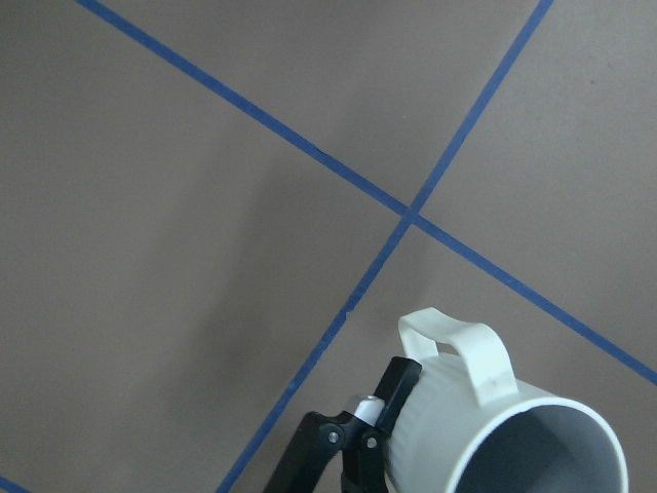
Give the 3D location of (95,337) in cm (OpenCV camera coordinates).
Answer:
(-20.1, 7.6, 41.2)

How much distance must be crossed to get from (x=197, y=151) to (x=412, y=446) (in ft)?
0.980

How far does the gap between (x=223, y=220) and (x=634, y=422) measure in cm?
42.6

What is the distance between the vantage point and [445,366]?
22.6cm

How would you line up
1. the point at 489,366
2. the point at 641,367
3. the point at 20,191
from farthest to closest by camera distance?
the point at 641,367
the point at 20,191
the point at 489,366

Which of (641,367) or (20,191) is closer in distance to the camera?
(20,191)

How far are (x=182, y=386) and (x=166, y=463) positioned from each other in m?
0.072

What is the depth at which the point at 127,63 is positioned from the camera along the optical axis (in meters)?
0.395

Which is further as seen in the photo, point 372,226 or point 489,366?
point 372,226

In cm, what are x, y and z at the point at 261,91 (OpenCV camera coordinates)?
(-5.7, -13.3, 40.3)

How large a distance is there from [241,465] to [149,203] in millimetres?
246

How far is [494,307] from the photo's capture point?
431 millimetres

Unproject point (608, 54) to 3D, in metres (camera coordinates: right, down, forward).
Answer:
(0.245, -0.171, 0.418)

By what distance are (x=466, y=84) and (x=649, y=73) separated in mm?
166

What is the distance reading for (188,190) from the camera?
0.406m

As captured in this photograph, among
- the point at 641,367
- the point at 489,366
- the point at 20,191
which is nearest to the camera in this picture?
the point at 489,366

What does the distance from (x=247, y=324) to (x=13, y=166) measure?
0.235m

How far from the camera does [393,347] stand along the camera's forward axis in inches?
16.89

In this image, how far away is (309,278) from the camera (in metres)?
0.419

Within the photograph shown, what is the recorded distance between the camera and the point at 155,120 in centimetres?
40.0

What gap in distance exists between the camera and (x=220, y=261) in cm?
41.3

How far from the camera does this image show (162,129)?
40.1 cm

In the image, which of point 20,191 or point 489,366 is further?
point 20,191
